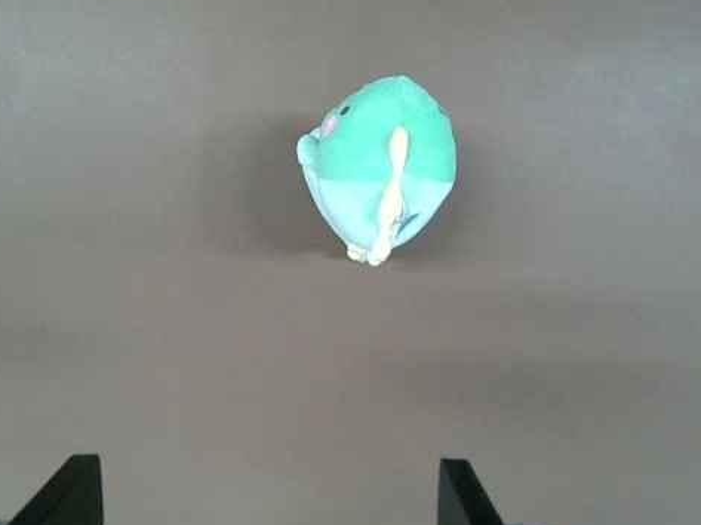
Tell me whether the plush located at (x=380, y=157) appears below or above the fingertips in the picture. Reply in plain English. The plush located at (x=380, y=157) appears above the fingertips in the picture.
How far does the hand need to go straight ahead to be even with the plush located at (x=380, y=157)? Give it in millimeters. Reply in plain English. Estimated 240 mm.
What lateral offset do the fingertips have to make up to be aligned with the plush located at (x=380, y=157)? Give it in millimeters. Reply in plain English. 58 mm to the right.
